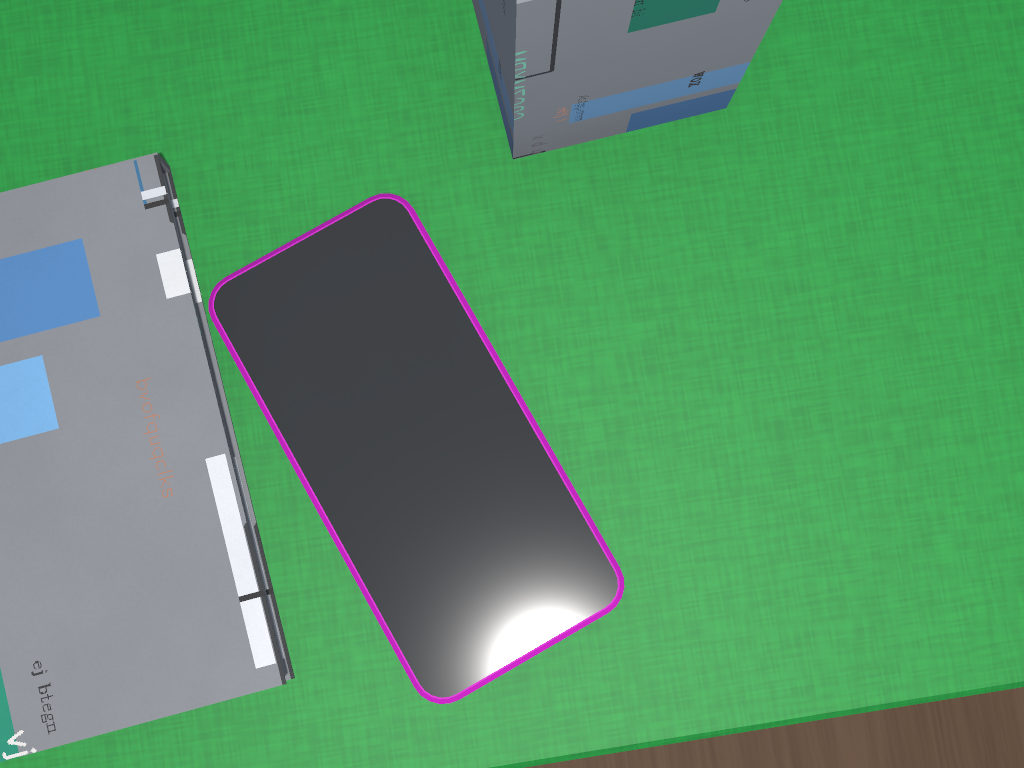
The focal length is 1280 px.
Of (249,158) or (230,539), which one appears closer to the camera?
(230,539)

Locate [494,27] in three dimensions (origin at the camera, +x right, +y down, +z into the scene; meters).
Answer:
(-0.005, -0.096, 0.346)

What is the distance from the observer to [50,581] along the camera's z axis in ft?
1.196

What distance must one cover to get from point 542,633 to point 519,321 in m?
0.093

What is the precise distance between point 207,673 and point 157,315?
4.09 inches

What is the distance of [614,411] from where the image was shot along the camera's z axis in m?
0.387

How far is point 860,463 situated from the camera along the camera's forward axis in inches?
15.18

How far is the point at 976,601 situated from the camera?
1.250ft

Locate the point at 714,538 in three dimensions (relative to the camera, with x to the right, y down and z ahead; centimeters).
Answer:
(6.0, 4.6, 38.3)

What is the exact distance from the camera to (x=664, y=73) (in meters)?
0.350

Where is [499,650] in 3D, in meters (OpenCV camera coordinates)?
(-0.004, 0.077, 0.370)

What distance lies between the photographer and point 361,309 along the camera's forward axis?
0.382 meters

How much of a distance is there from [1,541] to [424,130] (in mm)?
174

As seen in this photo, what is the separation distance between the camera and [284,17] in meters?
0.401

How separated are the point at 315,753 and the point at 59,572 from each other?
3.55 inches

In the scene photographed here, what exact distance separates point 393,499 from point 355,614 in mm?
37

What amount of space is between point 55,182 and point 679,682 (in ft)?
0.773

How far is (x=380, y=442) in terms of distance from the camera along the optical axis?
37.7 cm

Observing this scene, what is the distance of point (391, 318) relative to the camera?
1.252 ft
